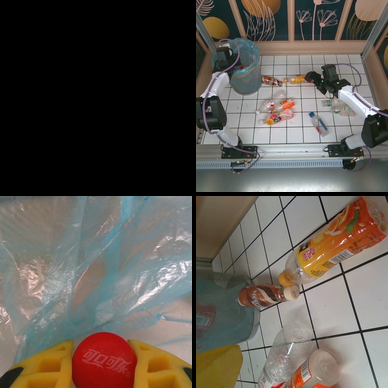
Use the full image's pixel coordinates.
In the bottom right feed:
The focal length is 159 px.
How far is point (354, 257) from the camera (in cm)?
25.4
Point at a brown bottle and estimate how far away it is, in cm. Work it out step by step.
Location: (264, 296)
Opposite edges: (268, 284), (268, 306)
Apparent size = 306 - 284 = 22 px
Actual size ≈ 5.0 cm
Depth = focal length · actual size / apparent size = 159 · 5.0 / 22 = 36.1 cm
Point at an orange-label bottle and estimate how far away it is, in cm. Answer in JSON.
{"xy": [341, 244], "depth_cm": 20.5}
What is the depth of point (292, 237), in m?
0.35
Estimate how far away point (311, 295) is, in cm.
31.8
